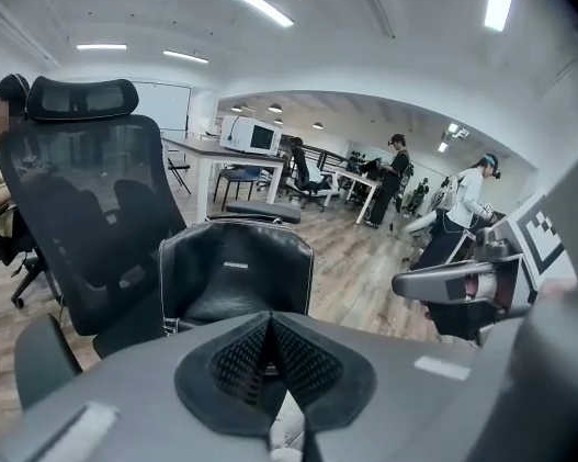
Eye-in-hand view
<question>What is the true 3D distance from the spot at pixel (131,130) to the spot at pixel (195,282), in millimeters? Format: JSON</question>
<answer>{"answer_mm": 550}</answer>
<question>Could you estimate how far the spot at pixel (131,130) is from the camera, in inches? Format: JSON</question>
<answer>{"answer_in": 13.2}</answer>
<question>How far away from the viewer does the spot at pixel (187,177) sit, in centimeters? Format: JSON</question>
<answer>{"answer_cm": 260.5}</answer>
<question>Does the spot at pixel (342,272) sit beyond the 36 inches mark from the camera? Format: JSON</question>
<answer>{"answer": true}</answer>
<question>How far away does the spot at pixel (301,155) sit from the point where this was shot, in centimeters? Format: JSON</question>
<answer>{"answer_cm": 232.5}</answer>
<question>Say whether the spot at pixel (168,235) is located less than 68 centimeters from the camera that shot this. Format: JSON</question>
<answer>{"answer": true}</answer>
